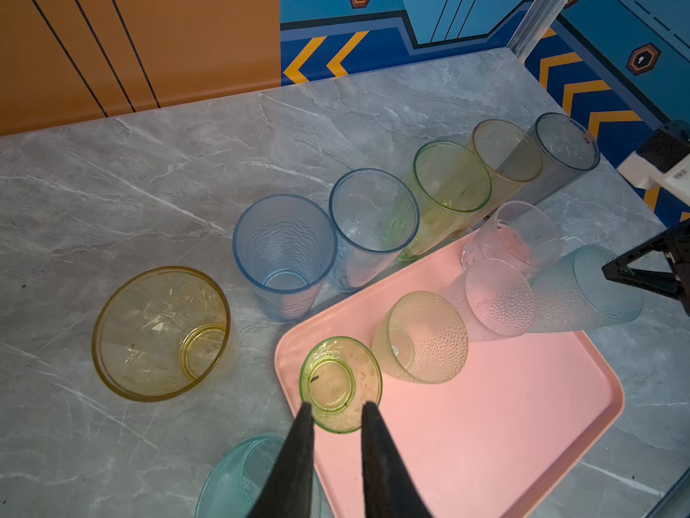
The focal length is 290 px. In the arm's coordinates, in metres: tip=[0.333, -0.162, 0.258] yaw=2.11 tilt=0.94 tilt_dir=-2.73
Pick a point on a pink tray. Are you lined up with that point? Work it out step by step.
Pink tray: pixel (491, 434)
Spot straight below the gripper: (300, 412)
Gap right in the image ≈ 0.219 m
Gap up in the image ≈ -0.023 m
Image right, in the arm's axes = (cos(yaw), sin(yaw)) = (cos(2.11), sin(2.11)) = (-0.513, 0.858)
Image up, in the arm's axes = (-sin(yaw), cos(yaw)) = (-0.858, -0.513)
Move = gap right * image right + gap up * image up = 0.219 * (-0.513, 0.858) + (-0.023) * (-0.858, -0.513) = (-0.093, 0.200) m
Target = tip + move = (0.333, -0.162) + (-0.093, 0.200) = (0.240, 0.038) m
Length of the move = sqrt((-0.093)^2 + 0.200^2) = 0.221 m
Lined up (within 0.02 m)? 0.221 >= 0.02, so no
